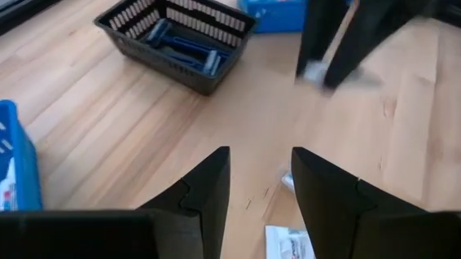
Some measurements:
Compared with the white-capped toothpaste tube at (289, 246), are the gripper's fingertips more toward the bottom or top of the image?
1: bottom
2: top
2
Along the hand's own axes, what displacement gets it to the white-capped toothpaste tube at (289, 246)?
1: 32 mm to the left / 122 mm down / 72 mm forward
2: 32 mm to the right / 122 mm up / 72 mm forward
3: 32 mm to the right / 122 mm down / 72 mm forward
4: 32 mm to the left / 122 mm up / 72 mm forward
3
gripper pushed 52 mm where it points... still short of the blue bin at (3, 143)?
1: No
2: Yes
2
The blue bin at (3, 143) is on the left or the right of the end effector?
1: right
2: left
2
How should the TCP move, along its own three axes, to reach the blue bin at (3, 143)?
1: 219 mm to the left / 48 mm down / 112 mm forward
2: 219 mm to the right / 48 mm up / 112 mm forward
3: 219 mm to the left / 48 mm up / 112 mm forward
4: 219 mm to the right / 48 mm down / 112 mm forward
1
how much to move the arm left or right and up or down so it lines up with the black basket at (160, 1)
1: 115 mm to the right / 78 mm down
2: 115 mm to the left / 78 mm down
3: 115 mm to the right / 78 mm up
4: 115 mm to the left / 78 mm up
4
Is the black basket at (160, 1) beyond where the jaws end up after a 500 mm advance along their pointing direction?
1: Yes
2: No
2
